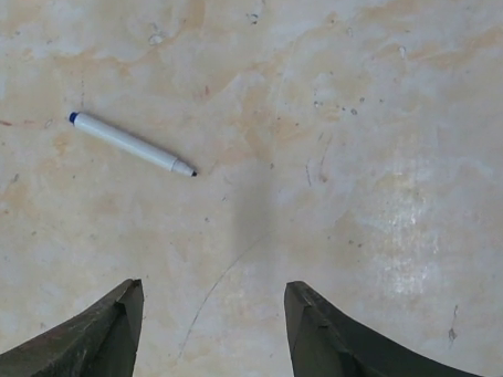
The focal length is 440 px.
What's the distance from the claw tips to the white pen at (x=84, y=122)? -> Looks like 161 mm.
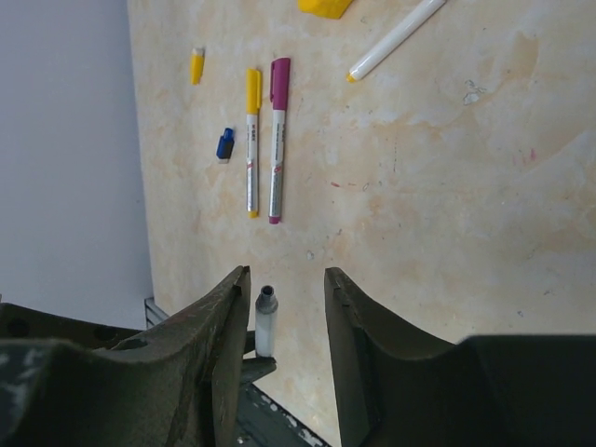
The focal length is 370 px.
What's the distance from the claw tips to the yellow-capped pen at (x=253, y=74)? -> Looks like 245 mm.
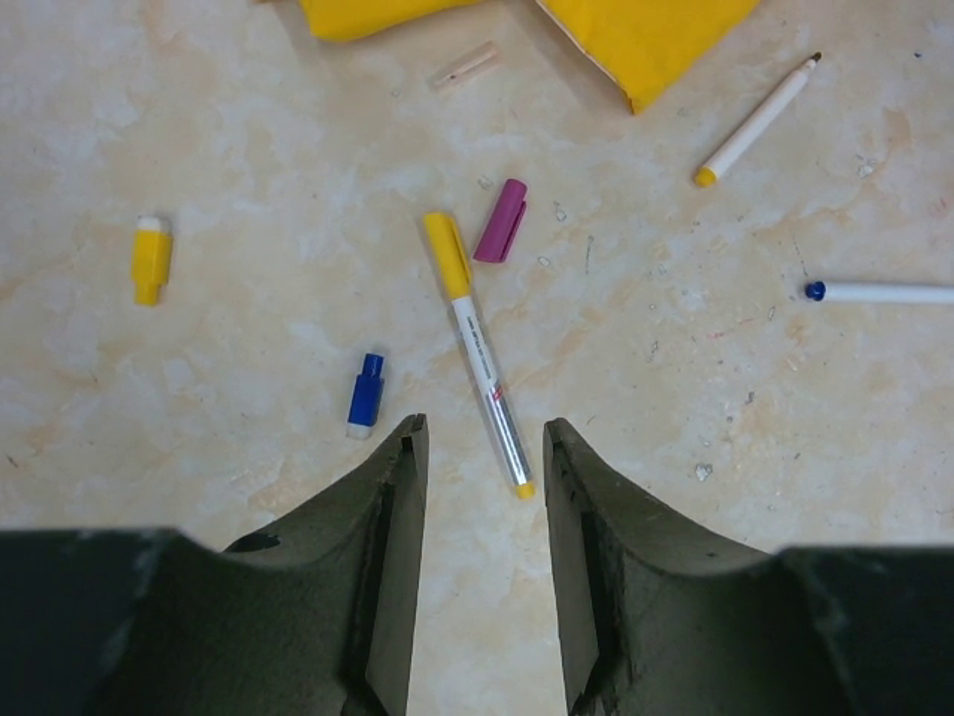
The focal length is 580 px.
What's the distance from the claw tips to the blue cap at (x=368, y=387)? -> Looks like 132 mm.
